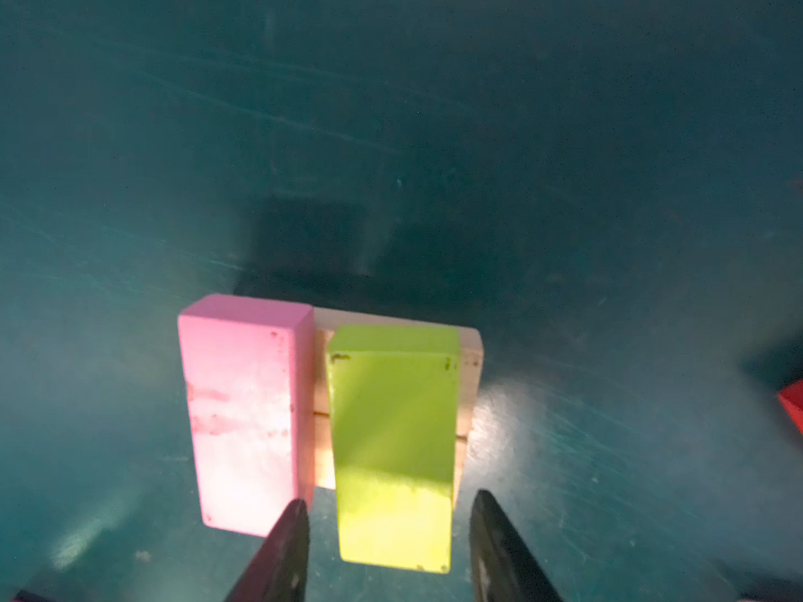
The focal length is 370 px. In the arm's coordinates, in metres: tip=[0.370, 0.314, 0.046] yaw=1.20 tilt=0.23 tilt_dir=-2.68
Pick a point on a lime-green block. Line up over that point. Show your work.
Lime-green block: at (394, 413)
Going straight down, the gripper lands at: (374, 517)
Offset right in the picture ≈ 0.005 m
Offset up in the picture ≈ 0.029 m
Picture right, in the arm's axes = (cos(yaw), sin(yaw)) = (cos(1.20), sin(1.20)) = (0.362, 0.932)
Picture up, in the arm's axes = (-sin(yaw), cos(yaw)) = (-0.932, 0.362)
Move = offset right · picture right + offset up · picture up = 0.005 · (0.362, 0.932) + 0.029 · (-0.932, 0.362) = (-0.025, 0.015) m
Goal = tip + move = (0.370, 0.314) + (-0.025, 0.015) = (0.345, 0.329) m
Length of the move = √((-0.025)² + 0.015²) = 0.029 m
Already lined up (within 0.02 m)? 0.029 ≥ 0.02, so no
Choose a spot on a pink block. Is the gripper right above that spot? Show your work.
Pink block: at (241, 402)
Going straight down, the gripper lands at: (374, 517)
Offset right in the picture ≈ -0.032 m
Offset up in the picture ≈ 0.028 m
Picture right, in the arm's axes = (cos(yaw), sin(yaw)) = (cos(1.20), sin(1.20)) = (0.362, 0.932)
Picture up, in the arm's axes = (-sin(yaw), cos(yaw)) = (-0.932, 0.362)
Move = offset right · picture right + offset up · picture up = -0.032 · (0.362, 0.932) + 0.028 · (-0.932, 0.362) = (-0.038, -0.020) m
Goal = tip + move = (0.370, 0.314) + (-0.038, -0.020) = (0.332, 0.294) m
Length of the move = √((-0.038)² + (-0.020)²) = 0.043 m
Lined up (within 0.02 m)? 0.043 ≥ 0.02, so no
